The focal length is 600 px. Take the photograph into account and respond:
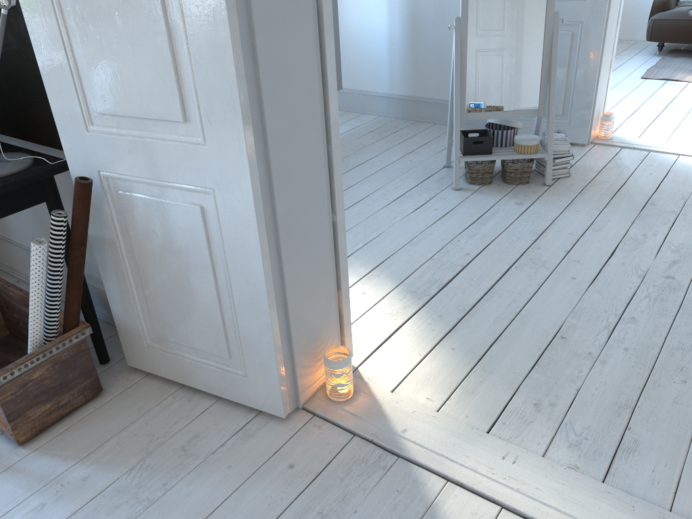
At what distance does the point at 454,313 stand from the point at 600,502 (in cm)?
94

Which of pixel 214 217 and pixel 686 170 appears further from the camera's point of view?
pixel 686 170

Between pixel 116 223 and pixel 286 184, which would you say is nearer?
pixel 286 184

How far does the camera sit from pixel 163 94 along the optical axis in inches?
58.1

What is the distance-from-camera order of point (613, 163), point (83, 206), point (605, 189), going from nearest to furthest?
1. point (83, 206)
2. point (605, 189)
3. point (613, 163)

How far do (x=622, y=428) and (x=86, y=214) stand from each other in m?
1.70

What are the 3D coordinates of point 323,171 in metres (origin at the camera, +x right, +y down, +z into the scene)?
(-0.06, -0.28, 1.71)

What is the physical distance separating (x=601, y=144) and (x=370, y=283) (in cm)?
229

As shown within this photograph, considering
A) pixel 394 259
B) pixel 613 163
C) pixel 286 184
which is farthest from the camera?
pixel 613 163

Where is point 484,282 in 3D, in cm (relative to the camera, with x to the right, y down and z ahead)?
(59, 5, 255)

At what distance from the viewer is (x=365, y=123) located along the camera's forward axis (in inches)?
185

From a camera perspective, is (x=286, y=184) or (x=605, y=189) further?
(x=605, y=189)

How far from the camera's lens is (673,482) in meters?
1.61

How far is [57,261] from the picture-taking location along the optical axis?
175 centimetres

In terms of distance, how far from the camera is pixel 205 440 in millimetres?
1832

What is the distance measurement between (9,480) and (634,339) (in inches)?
81.9

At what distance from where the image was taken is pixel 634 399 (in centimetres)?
188

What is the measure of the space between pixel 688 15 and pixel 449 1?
2.72 meters

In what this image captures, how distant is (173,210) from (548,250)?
1794 mm

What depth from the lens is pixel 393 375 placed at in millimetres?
2052

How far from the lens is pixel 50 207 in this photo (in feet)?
6.16

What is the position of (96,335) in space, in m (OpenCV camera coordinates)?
(-0.89, 0.23, 2.13)

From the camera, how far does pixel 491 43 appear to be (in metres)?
3.22
